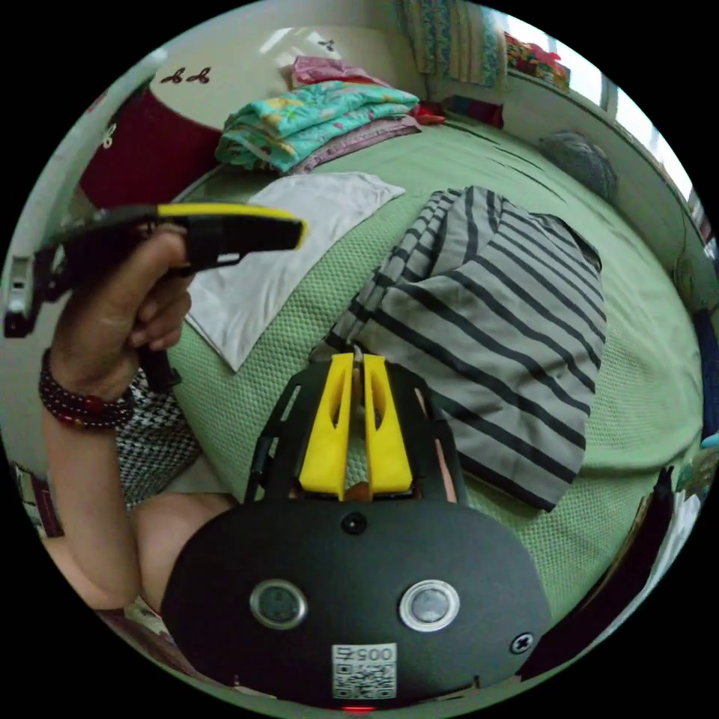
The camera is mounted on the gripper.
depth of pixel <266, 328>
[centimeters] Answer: 22.8 centimeters
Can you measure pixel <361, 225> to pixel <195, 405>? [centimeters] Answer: 33.3 centimeters
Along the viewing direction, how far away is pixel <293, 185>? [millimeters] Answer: 322 millimeters
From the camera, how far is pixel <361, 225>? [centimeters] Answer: 25.1 centimeters
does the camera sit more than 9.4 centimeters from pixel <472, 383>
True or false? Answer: True
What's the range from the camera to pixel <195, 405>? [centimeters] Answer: 22.7 centimeters
